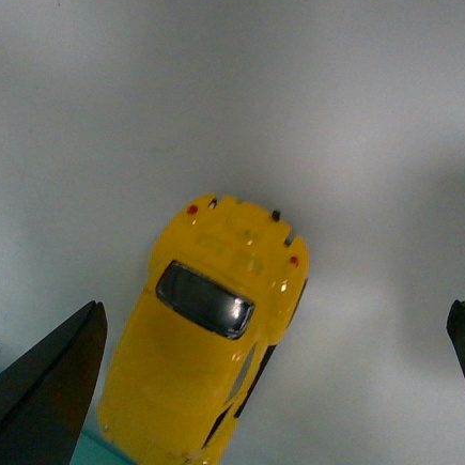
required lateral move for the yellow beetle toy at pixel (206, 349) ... Left
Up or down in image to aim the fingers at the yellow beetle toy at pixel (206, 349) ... Down
